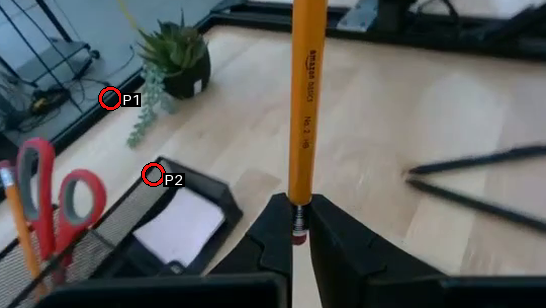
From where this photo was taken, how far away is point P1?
54.0 centimeters

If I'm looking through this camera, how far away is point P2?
35.3 centimeters

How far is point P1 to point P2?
26.1 centimeters

